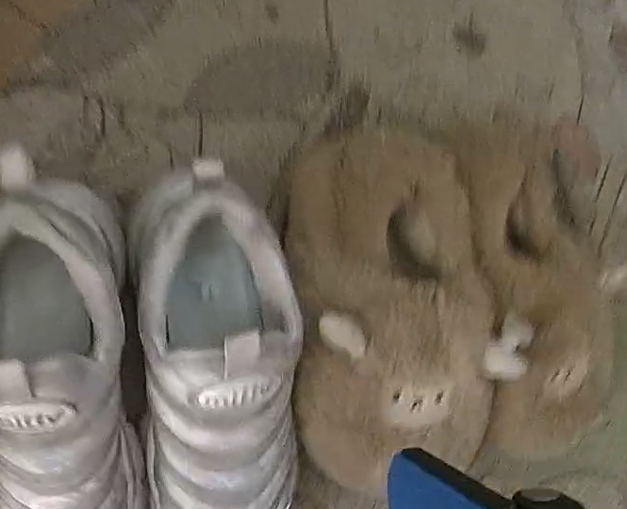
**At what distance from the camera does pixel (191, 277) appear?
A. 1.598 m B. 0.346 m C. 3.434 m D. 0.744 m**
B.

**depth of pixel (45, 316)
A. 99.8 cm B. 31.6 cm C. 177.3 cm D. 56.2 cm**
B.

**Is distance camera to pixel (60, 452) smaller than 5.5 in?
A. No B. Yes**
A.

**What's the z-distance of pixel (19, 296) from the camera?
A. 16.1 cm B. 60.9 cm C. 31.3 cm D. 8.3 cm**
C.

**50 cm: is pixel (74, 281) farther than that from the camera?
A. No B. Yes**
A.

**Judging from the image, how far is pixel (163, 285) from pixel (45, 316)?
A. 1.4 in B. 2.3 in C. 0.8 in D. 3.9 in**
B.

